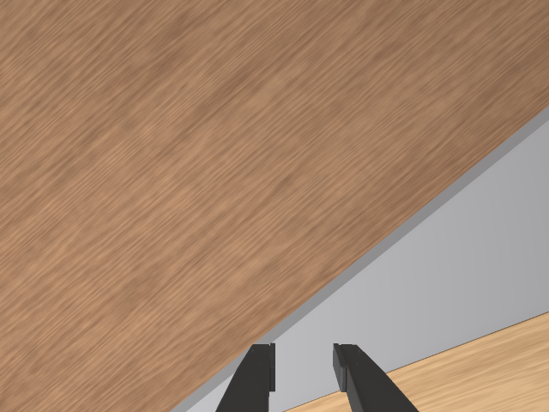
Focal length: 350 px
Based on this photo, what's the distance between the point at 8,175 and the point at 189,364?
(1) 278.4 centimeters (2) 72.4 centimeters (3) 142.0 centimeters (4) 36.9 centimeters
2
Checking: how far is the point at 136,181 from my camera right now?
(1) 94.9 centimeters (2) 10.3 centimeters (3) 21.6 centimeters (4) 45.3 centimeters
1
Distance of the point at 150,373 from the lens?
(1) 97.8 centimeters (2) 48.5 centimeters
1
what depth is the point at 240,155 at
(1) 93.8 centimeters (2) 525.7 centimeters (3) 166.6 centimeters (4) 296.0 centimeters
1
